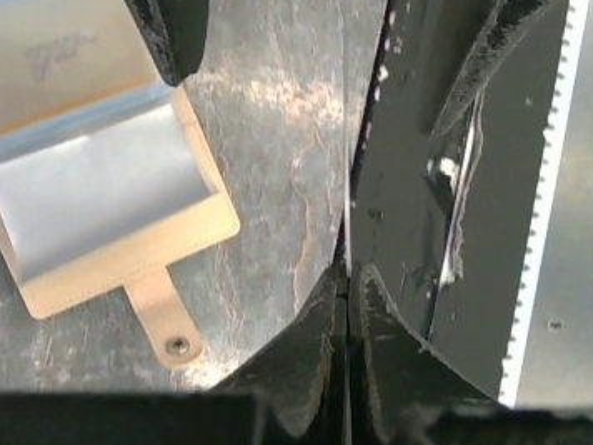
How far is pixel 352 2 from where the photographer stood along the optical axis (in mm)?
351

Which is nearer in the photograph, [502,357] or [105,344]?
[105,344]

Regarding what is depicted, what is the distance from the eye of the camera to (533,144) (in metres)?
0.381

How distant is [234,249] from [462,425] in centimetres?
30.8

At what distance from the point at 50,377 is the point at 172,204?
9.8 cm

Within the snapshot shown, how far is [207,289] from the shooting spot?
1.102 ft

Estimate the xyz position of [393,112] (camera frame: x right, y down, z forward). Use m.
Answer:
(0.055, -0.061, 0.359)

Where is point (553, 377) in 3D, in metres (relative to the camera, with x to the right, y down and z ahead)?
(0.158, 0.095, 0.392)

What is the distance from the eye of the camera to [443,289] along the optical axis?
36.9 centimetres

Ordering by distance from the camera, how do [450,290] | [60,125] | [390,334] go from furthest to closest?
[450,290] → [60,125] → [390,334]

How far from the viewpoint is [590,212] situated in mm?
395

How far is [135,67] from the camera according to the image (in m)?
0.317

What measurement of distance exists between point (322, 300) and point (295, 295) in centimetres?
23.0

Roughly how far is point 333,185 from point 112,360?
141 mm

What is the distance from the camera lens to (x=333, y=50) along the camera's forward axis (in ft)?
1.147

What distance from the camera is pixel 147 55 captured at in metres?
0.318

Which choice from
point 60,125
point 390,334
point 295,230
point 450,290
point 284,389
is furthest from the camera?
point 450,290

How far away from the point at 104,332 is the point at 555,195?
26.7cm

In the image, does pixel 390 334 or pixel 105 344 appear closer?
pixel 390 334

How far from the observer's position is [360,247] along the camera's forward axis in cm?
35.7

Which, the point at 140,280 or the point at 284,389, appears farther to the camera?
the point at 140,280

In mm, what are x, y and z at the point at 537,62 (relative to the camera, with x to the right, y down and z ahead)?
(146, -97, 380)

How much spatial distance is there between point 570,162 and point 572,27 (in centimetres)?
8.4
